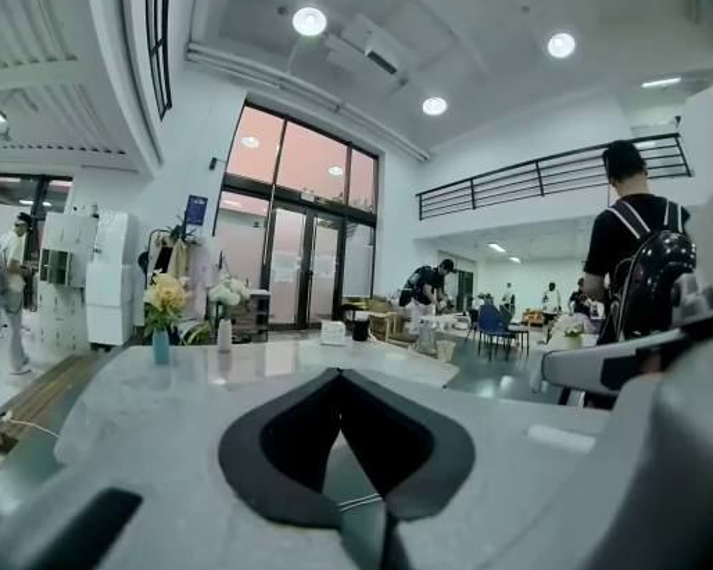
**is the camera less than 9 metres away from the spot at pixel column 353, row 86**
Yes

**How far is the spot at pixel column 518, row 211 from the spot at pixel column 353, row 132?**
4.01 metres

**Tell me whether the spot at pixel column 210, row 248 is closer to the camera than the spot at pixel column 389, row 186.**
Yes

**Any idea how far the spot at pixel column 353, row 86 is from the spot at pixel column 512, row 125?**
3.83 metres

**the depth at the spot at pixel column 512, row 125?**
3.42 metres

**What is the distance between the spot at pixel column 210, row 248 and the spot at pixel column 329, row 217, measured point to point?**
2.49 metres

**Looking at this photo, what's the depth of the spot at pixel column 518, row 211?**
3.52 metres

